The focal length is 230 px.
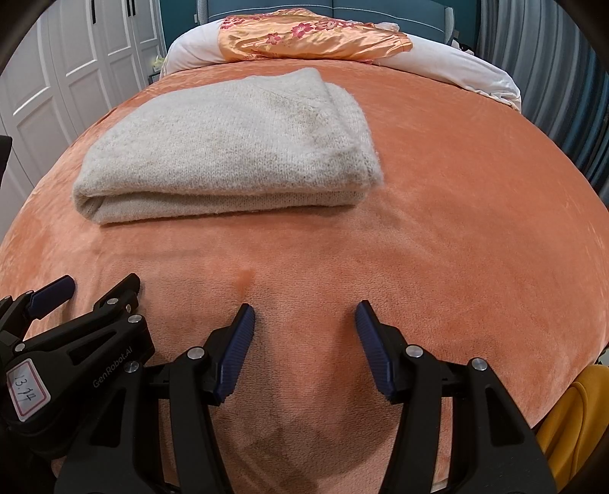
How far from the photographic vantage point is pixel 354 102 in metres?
0.18

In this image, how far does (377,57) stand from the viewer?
619 mm

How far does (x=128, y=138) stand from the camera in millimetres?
135

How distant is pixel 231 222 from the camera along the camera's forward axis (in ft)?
0.53

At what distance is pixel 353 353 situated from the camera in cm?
10.9

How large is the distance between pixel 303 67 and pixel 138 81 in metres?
1.50

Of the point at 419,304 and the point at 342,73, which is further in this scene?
the point at 342,73

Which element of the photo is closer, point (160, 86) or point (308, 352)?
point (308, 352)

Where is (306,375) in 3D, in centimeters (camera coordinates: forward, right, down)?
(10.3, 0.2, 6.1)

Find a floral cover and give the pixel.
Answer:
(312, 38)

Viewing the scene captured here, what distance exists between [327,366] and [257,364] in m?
0.04

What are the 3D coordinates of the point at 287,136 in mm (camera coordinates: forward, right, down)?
(141, -10, -74)

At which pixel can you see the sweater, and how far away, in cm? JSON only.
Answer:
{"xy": [228, 148], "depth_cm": 12.9}

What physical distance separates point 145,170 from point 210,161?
4.8 centimetres

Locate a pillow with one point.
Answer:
[457,65]

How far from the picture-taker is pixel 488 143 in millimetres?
281

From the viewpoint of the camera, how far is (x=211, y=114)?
5.77 inches

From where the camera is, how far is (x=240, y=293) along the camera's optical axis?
129 millimetres

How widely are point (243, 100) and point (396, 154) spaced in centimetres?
16.1
